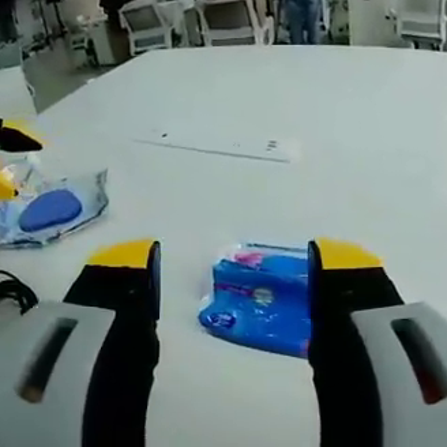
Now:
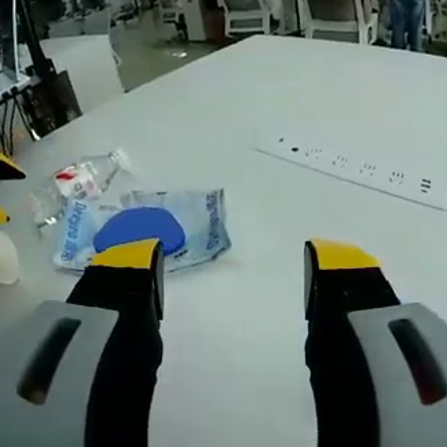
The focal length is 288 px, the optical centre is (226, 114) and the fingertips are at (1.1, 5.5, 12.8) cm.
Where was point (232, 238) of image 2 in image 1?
[110, 197]
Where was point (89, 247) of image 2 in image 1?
[15, 227]
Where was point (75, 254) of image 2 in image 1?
[6, 233]
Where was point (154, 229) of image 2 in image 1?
[61, 205]
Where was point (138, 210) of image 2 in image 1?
[48, 194]
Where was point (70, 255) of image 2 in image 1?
[2, 235]
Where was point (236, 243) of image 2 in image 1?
[114, 201]
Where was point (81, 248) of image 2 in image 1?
[9, 229]
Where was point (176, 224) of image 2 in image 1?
[75, 198]
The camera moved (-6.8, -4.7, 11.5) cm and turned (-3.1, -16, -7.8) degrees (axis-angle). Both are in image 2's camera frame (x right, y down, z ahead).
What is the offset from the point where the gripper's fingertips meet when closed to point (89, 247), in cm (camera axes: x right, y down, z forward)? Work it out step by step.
Same point in image 1: (15, 227)
Lens distortion: significant, but it mostly cancels in the depth
With the camera's turn undone = (15, 227) rotated by (3.1, 16, 7.8) degrees = (112, 175)
Parallax in y = 175 - 247 = -72 px
Pixels from centre = 175 - 114 = 61 px
Depth = (focal length * move down - pixels from centre * move ahead) / parallax = (288 * (-4.7) - 61 * 11.5) / (-72) = (-1353.6 - 701.5) / (-72) = -2055.1 / (-72) = 28.5 cm
Right of the camera ~ -16.1 cm
Down from the camera ~ 15.7 cm
From the fingertips = (right, down, depth) - fingertips = (-16.1, 15.7, 28.5) - (1.1, 5.5, 12.8) = (-17.2, 10.2, 15.7) cm
Is that point where the fingertips would close? no
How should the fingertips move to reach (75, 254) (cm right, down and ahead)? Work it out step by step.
Same point in image 1: (6, 233)
Lens distortion: significant, but it mostly cancels in the depth
With the camera's turn undone = (6, 233) rotated by (3.1, 16, 7.8) degrees = (105, 178)
Parallax in y = 178 - 254 = -76 px
Pixels from centre = 178 - 114 = 64 px
Depth = (focal length * move down - pixels from centre * move ahead) / parallax = (288 * (-4.7) - 64 * 11.5) / (-76) = (-1353.6 - 736) / (-76) = -2089.6 / (-76) = 27.5 cm
Right of the camera ~ -17.7 cm
Down from the camera ~ 16.5 cm
From the fingertips = (right, down, depth) - fingertips = (-17.7, 16.5, 27.5) - (1.1, 5.5, 12.8) = (-18.8, 11.0, 14.7) cm
Is that point where the fingertips would close? no
